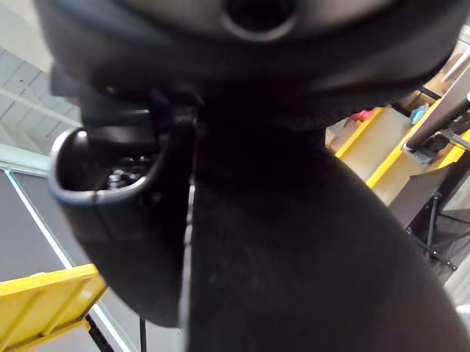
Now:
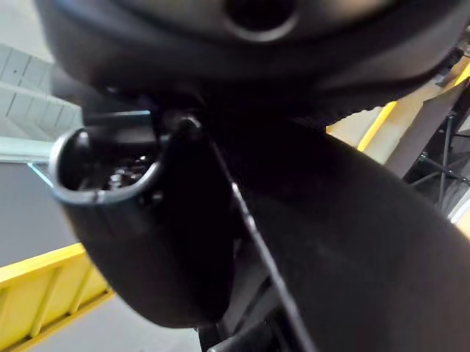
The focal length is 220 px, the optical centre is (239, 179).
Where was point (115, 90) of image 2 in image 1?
on the gripper
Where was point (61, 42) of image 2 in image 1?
on the gripper
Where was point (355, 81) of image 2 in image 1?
on the gripper
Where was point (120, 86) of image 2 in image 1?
on the gripper
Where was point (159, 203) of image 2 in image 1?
on the gripper
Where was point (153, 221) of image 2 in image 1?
on the gripper
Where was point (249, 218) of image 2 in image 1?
moved
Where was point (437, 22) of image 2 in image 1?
on the gripper
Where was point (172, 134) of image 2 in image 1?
on the gripper
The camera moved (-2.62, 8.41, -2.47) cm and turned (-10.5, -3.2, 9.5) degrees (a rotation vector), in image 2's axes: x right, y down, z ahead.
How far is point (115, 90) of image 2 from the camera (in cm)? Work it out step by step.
Match in image 1: it moves with the camera, so can't triangulate
Depth ≈ 5.5 cm
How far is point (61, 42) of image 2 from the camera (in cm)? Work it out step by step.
Match in image 1: it moves with the camera, so can't triangulate
Depth ≈ 4.9 cm
